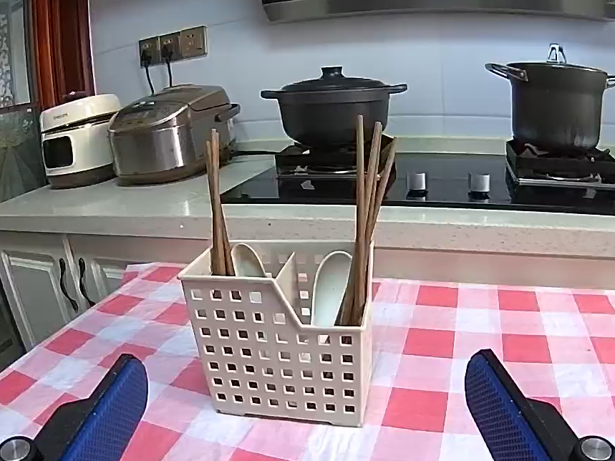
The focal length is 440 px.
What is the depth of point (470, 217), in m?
0.595
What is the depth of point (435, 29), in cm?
100.8
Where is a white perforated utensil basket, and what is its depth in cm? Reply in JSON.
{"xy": [267, 362], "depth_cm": 35.7}
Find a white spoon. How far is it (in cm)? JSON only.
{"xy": [331, 281], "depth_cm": 38.8}
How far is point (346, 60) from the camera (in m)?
1.110
